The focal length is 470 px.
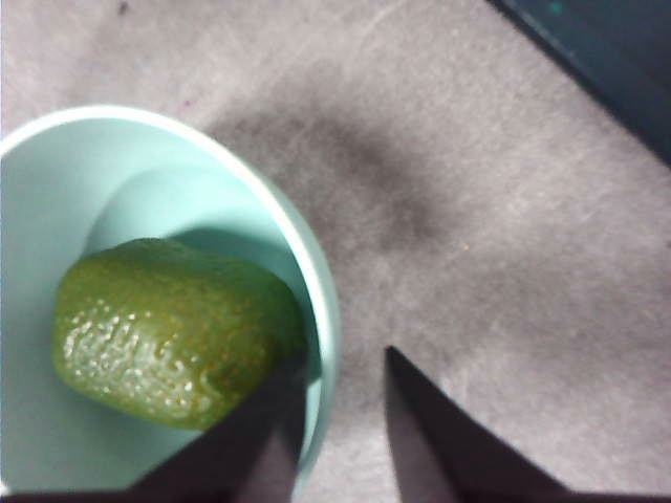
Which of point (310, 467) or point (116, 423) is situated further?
point (116, 423)

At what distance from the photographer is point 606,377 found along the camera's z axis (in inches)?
5.59

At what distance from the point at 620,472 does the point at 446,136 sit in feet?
0.38

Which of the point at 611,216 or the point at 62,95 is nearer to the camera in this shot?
the point at 611,216

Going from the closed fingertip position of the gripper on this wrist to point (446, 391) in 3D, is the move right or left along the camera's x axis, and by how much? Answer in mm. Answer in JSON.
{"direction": "right", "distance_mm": 33}

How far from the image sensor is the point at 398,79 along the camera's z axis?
0.488 ft

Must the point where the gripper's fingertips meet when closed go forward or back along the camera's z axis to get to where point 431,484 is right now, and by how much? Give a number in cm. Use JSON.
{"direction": "back", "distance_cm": 4.4}

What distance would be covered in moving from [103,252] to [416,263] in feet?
0.31

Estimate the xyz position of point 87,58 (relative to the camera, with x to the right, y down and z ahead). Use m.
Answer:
(-0.096, -0.072, 0.178)

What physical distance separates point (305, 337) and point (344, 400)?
0.121 ft

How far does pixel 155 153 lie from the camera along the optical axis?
0.450 feet

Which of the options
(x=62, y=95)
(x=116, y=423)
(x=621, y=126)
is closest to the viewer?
(x=621, y=126)

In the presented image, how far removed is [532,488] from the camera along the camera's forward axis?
2.60 inches

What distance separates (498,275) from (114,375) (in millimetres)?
112

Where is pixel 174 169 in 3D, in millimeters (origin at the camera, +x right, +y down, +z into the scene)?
(-52, -25, 145)

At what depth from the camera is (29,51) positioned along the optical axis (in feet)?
0.61

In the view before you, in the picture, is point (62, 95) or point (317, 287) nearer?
point (317, 287)

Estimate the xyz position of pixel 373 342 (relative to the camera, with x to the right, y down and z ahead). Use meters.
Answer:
(0.010, 0.031, 0.160)

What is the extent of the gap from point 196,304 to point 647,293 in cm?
12.6

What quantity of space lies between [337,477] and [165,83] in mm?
154

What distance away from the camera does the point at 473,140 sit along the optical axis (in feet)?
0.47

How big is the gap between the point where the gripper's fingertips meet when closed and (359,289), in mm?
40

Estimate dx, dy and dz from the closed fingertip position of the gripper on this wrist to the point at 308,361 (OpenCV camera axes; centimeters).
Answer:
(-1.2, 0.4, 1.8)

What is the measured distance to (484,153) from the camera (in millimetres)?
144

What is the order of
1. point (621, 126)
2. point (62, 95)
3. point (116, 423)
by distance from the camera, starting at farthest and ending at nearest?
point (62, 95) → point (116, 423) → point (621, 126)

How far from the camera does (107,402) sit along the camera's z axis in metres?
0.13

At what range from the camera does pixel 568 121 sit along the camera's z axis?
0.14 meters
